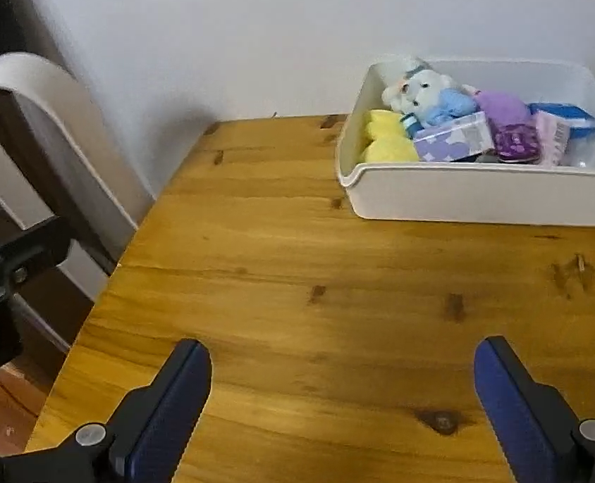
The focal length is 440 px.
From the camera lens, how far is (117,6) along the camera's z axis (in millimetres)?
623

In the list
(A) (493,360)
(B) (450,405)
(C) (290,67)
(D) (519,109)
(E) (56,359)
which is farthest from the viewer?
(E) (56,359)

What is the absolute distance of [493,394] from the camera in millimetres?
97

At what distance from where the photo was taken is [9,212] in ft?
1.809

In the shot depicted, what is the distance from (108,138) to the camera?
484 millimetres

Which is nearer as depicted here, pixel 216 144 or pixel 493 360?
pixel 493 360

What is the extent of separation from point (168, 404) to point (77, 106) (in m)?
0.463

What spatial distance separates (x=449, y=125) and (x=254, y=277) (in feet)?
0.915

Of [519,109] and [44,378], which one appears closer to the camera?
[519,109]

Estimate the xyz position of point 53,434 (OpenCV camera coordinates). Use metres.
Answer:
(-0.272, 0.212, 0.391)

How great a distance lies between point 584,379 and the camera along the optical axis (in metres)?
0.301

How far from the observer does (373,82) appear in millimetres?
571

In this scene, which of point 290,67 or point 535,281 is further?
point 290,67

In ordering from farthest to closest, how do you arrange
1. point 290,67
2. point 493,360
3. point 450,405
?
point 290,67
point 450,405
point 493,360

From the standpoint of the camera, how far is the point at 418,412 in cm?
33.0

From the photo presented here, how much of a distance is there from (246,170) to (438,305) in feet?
1.151

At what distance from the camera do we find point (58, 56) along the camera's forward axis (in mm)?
738

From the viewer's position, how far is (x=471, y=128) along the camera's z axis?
0.442 meters

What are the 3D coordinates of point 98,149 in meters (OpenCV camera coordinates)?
(-0.246, -0.108, 0.486)

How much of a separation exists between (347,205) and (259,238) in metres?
0.114

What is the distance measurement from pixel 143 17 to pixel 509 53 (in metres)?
0.575

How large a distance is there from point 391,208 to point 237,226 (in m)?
0.196

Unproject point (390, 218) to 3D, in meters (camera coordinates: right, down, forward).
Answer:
(0.105, -0.025, 0.482)
